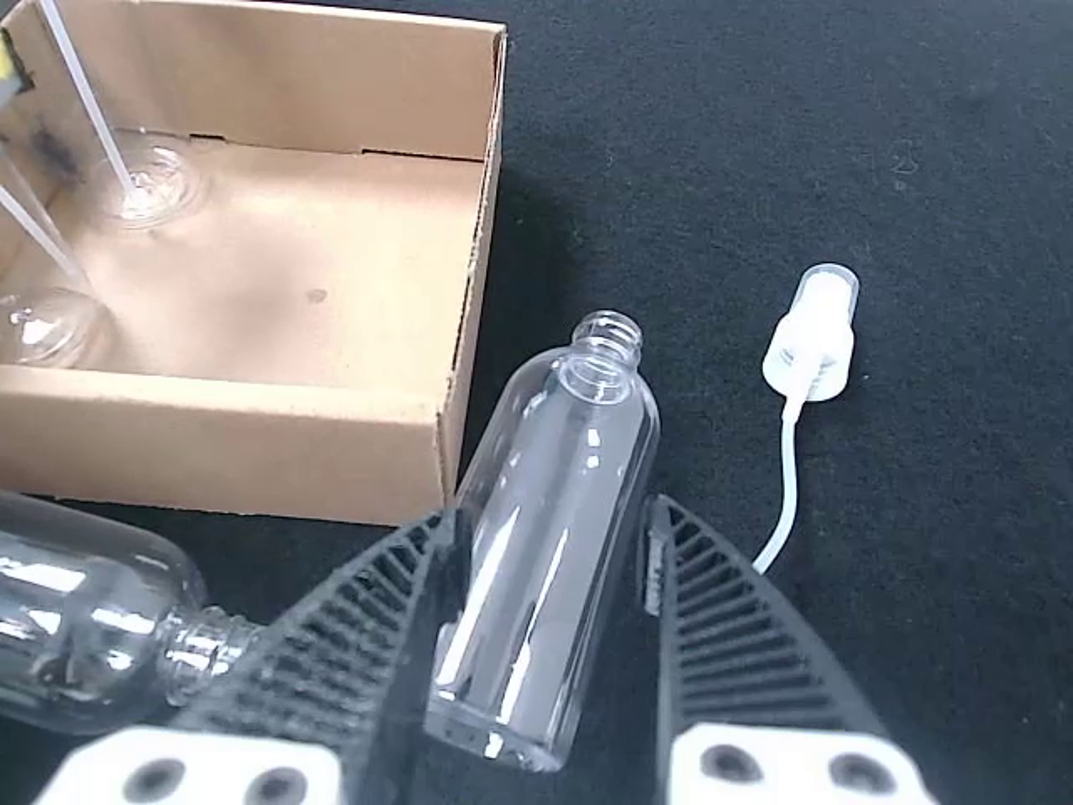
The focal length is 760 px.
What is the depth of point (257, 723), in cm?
8.7
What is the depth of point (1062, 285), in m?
0.255
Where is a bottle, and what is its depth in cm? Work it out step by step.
Location: (554, 485)
Opposite edges: (476, 752), (604, 312)
Apparent size = sqrt((604 - 476)^2 + (752 - 312)^2) = 458 px
Physical size: about 11.0 cm
Distance = focal length * physical size / apparent size = 760 * 11.0 / 458 = 18.3 cm
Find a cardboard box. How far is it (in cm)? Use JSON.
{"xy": [285, 369], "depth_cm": 22.5}
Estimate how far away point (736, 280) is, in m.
0.253
